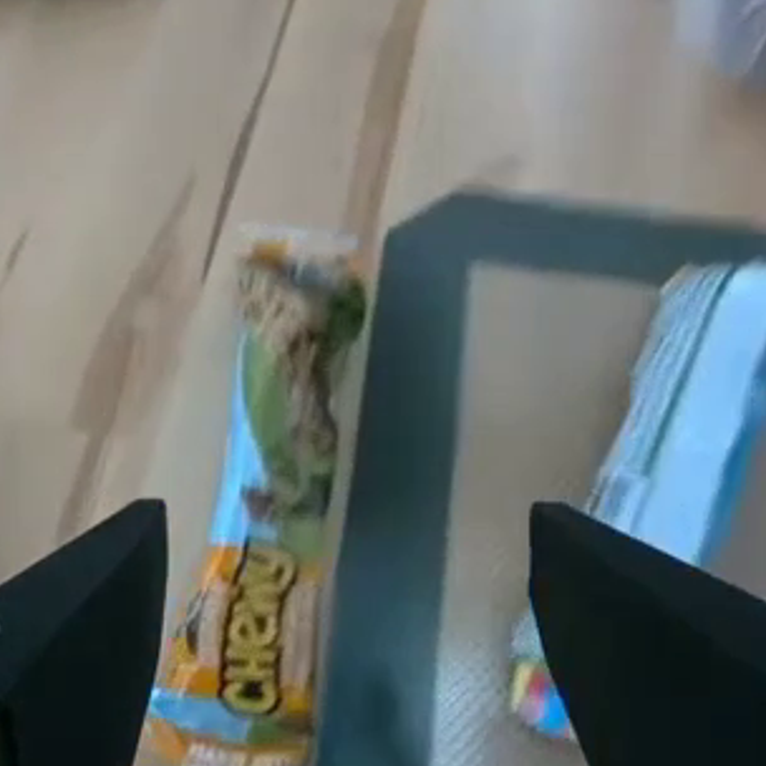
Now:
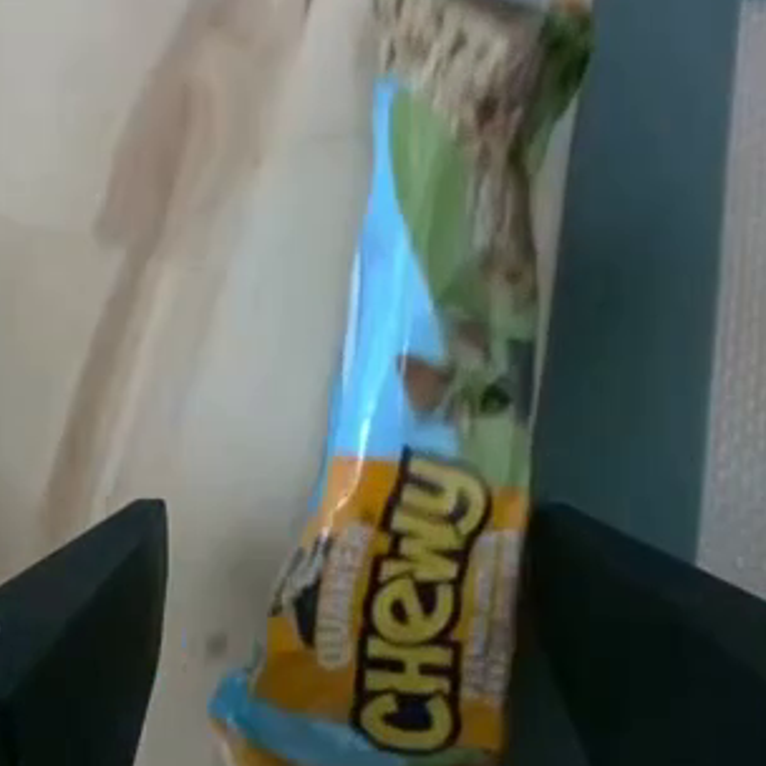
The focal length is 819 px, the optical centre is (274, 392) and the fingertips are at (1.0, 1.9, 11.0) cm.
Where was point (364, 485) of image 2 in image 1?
[223, 560]
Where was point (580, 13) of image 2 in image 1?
[357, 284]
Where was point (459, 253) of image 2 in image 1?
[279, 428]
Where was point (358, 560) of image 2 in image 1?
[219, 602]
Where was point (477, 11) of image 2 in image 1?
[293, 288]
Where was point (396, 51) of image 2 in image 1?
[247, 312]
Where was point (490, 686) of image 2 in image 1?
[298, 673]
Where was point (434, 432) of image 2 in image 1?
[263, 528]
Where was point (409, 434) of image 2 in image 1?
[249, 531]
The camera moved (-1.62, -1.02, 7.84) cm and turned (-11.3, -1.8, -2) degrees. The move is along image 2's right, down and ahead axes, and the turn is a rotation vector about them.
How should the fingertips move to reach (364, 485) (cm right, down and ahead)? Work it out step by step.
In image 1: (223, 560)
Lens distortion: small
Without the rotation = (223, 560) rotated by (11.3, 1.8, 2) degrees = (247, 395)
Parallax in x = 247 - 364 = -117 px
Pixels from centre = 247 - 274 = -27 px
Depth = (focal length * move right - pixels from centre * move ahead) / parallax = (819 * (-1.62) - (-27) * 7.84) / (-117) = (-1326.78 - (-211.68)) / (-117) = -1115.1 / (-117) = 9.5 cm
Right of the camera = (x - centre x) * depth / focal length = (364 - 274) * 9.5 / 819 = 1.0 cm
Down from the camera = (y - centre y) * depth / focal length = (485 - 392) * 9.5 / 819 = 1.1 cm
From the fingertips = (right, down, depth) - fingertips = (1.0, 1.1, 9.5) - (1.0, 1.9, 11.0) = (0.0, -0.8, -1.5) cm
Between the fingers? maybe
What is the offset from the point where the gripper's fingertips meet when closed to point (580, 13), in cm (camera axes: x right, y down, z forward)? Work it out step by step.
In image 1: (357, 284)
Lens distortion: small
Without the rotation = (357, 284) rotated by (11.3, 1.8, 2) degrees = (395, 116)
Parallax in x = 395 - 580 = -185 px
Pixels from centre = 395 - 274 = 121 px
Depth = (focal length * move right - pixels from centre * move ahead) / parallax = (819 * (-1.62) - 121 * 7.84) / (-185) = (-1326.78 - 948.64) / (-185) = -2275.42 / (-185) = 12.3 cm
Right of the camera ≈ 4.7 cm
Down from the camera ≈ -5.8 cm
From the fingertips = (right, down, depth) - fingertips = (4.7, -5.8, 12.3) - (1.0, 1.9, 11.0) = (3.7, -7.7, 1.3) cm
Between the fingers? no
